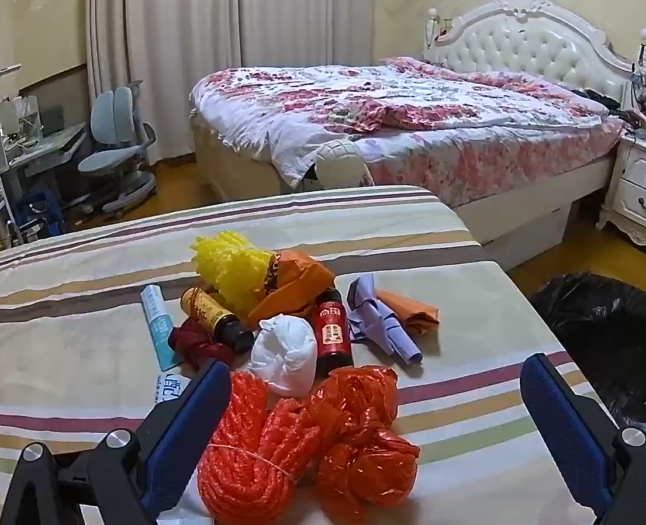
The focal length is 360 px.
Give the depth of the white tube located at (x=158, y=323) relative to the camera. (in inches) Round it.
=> 10 inches.
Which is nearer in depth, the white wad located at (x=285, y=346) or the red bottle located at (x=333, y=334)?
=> The white wad.
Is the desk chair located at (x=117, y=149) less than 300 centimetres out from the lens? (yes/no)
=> Yes.
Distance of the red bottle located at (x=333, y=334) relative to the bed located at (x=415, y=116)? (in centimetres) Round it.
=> 75 centimetres.
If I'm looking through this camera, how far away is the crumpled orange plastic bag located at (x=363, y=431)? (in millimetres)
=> 146 millimetres.
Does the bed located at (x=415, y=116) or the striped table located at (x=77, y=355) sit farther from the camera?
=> The bed.
